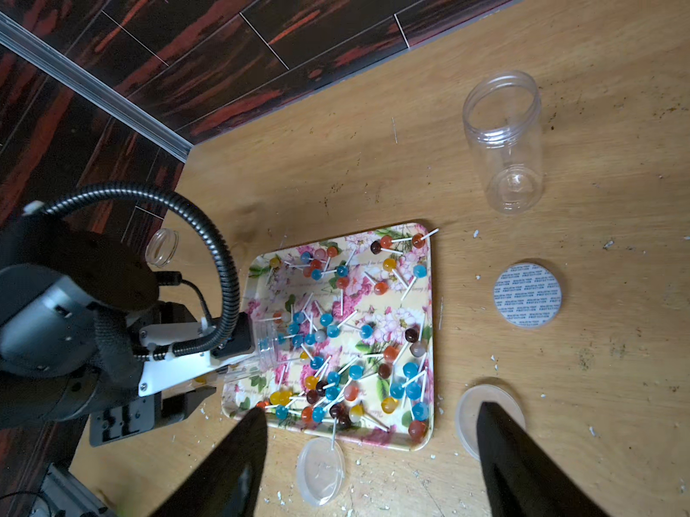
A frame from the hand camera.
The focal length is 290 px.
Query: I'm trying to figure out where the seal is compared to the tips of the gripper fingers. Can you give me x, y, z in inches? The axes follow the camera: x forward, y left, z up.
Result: (6.2, -5.5, 0.8)
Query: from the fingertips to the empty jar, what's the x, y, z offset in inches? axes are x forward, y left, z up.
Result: (4.8, -4.0, 4.8)
